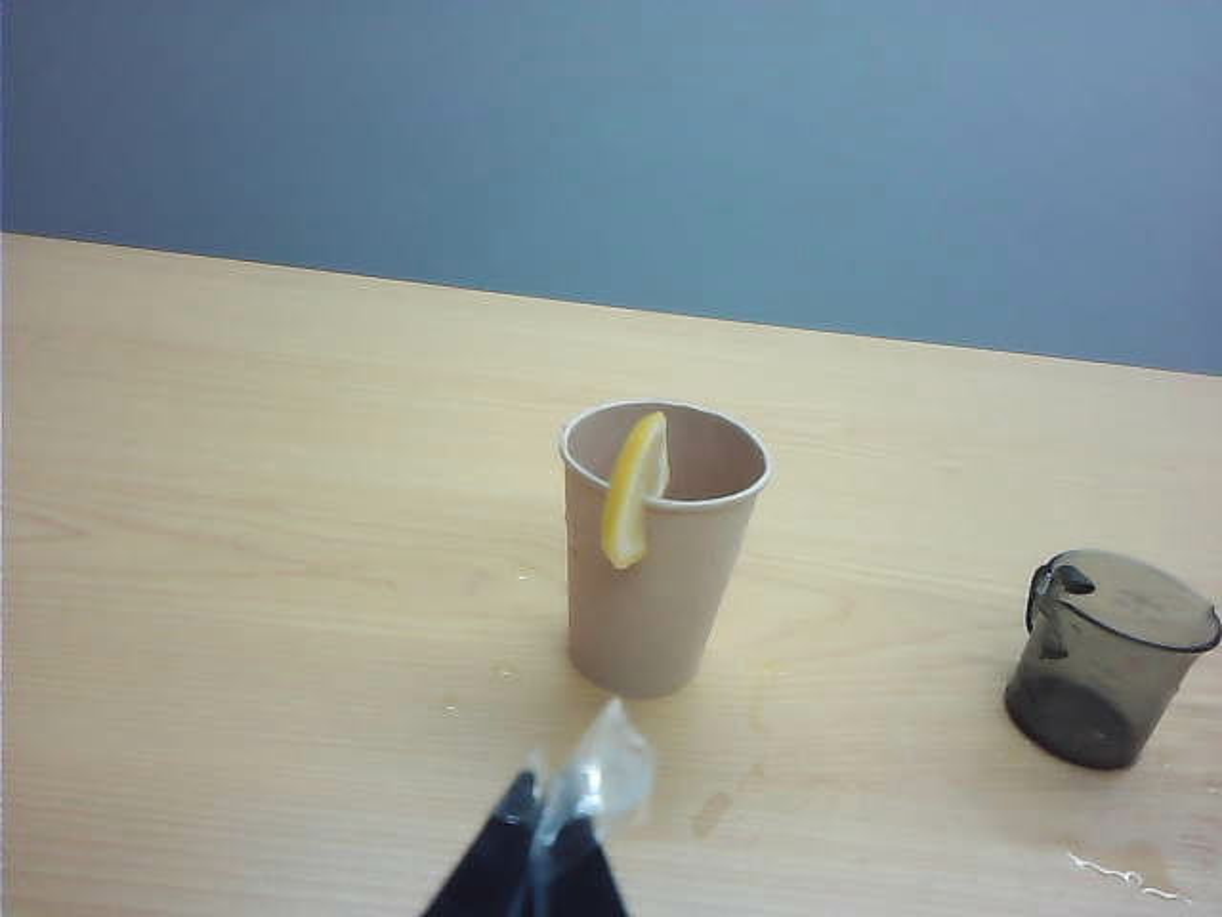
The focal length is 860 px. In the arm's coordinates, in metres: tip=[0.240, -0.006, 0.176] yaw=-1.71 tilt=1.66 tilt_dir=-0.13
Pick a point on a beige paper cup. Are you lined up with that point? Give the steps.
Beige paper cup: at (659, 553)
Going straight down, the gripper lands: below the picture
Error right in the picture ≈ 0.024 m
Error up in the picture ≈ 0.171 m
Picture right, in the arm's axes = (cos(yaw), sin(yaw)) = (cos(-1.71), sin(-1.71)) = (-0.139, -0.990)
Picture up, in the arm's axes = (-sin(yaw), cos(yaw)) = (0.990, -0.139)
Move = error right × picture right + error up × picture up = 0.024 × (-0.139, -0.990) + 0.171 × (0.990, -0.139) = (0.166, -0.048) m
New position = tip + move = (0.240, -0.006) + (0.166, -0.048) = (0.406, -0.054) m
Length of the move = √(0.166² + (-0.048)²) = 0.173 m
Lined up (within 0.02 m)? 0.173 ≥ 0.02, so no
